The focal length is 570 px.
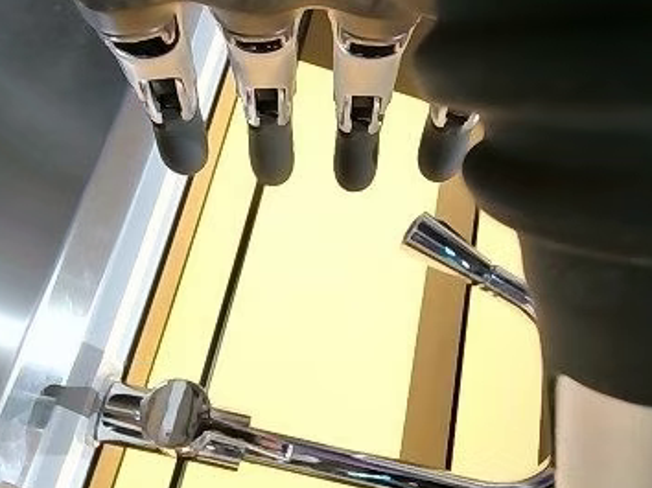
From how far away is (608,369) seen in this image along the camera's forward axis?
0.071 m

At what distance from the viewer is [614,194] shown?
0.059m

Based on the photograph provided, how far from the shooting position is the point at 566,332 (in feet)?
0.241

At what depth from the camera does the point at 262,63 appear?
16.0cm

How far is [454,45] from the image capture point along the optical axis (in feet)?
0.209

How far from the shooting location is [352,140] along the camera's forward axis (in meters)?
0.202

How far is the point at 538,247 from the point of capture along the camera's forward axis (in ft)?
0.232

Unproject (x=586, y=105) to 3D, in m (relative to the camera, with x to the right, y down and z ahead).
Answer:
(0.024, -0.013, 0.057)

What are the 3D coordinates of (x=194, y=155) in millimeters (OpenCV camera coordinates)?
(-41, -27, 184)

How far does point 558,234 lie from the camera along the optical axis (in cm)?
6.5

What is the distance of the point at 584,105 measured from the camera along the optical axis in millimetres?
57

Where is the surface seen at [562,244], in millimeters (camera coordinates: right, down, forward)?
(26, 0, 66)
